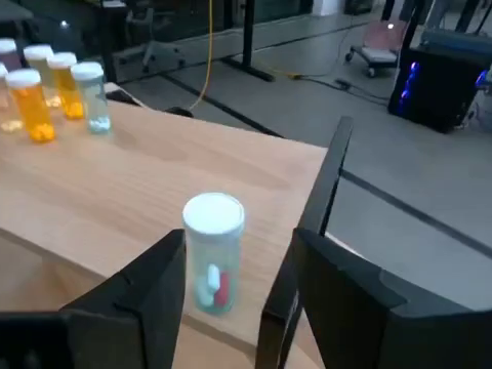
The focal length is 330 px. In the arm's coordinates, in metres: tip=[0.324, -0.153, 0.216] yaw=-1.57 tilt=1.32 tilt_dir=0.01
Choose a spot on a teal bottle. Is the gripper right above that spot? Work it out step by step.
Teal bottle: at (213, 251)
Going straight down, the gripper lands at: (239, 359)
Gap right in the picture ≈ -0.011 m
Gap up in the picture ≈ 0.021 m
Picture right, in the arm's axes = (cos(yaw), sin(yaw)) = (cos(-1.57), sin(-1.57)) = (0.001, -1.000)
Picture up, in the arm's axes = (-sin(yaw), cos(yaw)) = (1.000, 0.001)
Move = gap right × picture right + gap up × picture up = -0.011 × (0.001, -1.000) + 0.021 × (1.000, 0.001) = (0.021, 0.011) m
New position = tip + move = (0.324, -0.153) + (0.021, 0.011) = (0.345, -0.142) m
Distance to move = √(0.021² + 0.011²) = 0.024 m
Lined up (within 0.02 m)? 0.024 ≥ 0.02, so no
